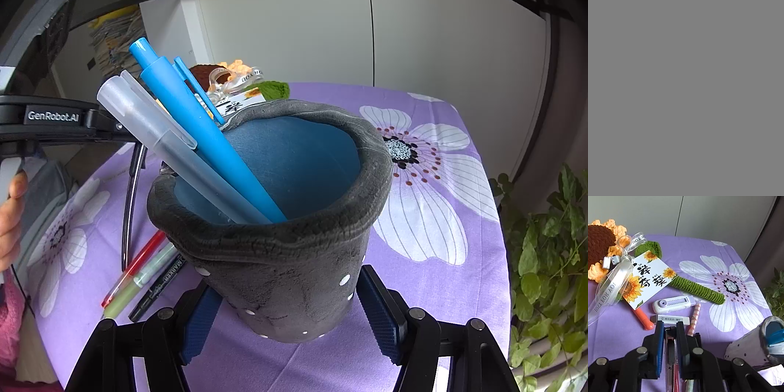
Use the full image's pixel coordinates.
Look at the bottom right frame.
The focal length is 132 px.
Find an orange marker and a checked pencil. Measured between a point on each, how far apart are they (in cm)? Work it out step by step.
Orange marker: pixel (643, 318), depth ≈ 21.0 cm
Checked pencil: pixel (695, 318), depth ≈ 22.7 cm
Gap across the image ≈ 8.8 cm
Depth gap = 22.7 − 21.0 = 1.7 cm
Straight-line distance = √(gap across the image² + depth gap²) = √(8.8² + 1.7²) = 9.0 cm
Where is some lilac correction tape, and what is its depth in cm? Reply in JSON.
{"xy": [674, 303], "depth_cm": 23.3}
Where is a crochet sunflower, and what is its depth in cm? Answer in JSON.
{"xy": [589, 252], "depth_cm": 22.2}
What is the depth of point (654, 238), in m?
0.380
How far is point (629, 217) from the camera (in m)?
0.503
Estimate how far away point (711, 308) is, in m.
0.256
